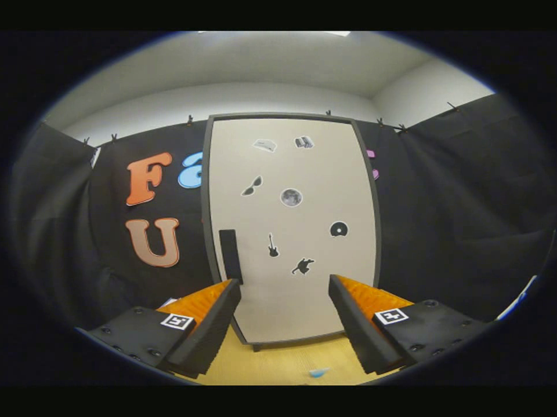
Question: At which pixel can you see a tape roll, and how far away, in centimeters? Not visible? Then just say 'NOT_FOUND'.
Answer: NOT_FOUND

Question: What's the camera depth reading for the dark vertical handle? Not visible? Then just say 'NOT_FOUND'.
Answer: 30.9cm from the camera.

